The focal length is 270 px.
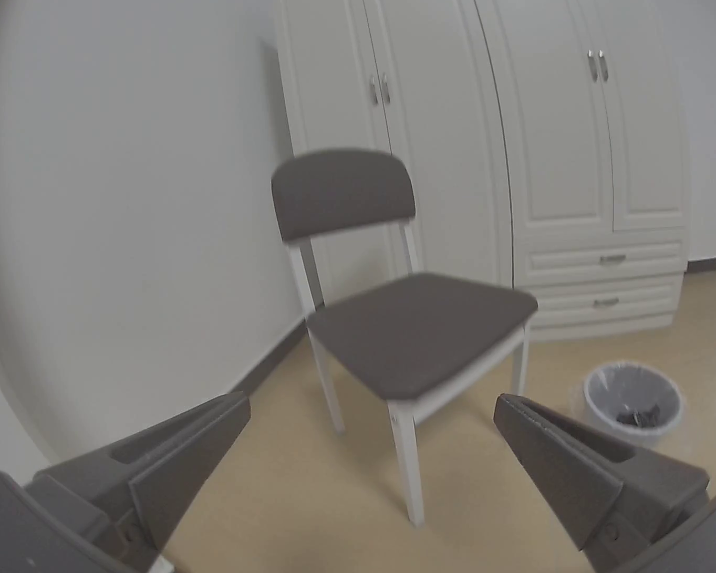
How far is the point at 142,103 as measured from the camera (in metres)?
0.596

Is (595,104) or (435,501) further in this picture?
(595,104)

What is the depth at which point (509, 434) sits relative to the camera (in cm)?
7.7

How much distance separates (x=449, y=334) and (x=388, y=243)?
25.44 inches

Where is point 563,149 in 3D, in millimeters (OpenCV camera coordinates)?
(697, -453, 709)

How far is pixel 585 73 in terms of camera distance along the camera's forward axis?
0.573m

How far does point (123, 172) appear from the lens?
1.920 ft

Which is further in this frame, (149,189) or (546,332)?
(546,332)

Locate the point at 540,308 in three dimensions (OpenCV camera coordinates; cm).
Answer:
(71.1, 9.4, 94.0)

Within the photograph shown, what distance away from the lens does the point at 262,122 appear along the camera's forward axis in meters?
1.129

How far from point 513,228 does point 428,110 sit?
0.514 m

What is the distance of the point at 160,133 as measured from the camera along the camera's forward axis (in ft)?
2.223

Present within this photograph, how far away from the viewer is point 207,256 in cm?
89.2

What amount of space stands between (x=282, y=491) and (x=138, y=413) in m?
0.453

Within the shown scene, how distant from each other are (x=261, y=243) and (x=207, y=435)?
3.867 ft

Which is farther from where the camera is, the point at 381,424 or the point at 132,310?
the point at 381,424

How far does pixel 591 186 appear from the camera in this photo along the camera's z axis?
71.7 centimetres

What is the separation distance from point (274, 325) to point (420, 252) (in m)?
0.724

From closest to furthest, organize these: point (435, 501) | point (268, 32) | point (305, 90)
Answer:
point (435, 501)
point (305, 90)
point (268, 32)

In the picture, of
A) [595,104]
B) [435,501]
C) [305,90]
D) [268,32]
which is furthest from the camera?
[268,32]

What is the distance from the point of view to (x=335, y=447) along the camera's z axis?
74.8cm

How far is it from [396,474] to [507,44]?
4.461 ft

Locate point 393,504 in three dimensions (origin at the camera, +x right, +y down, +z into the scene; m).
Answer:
(0.080, 0.523, 0.550)
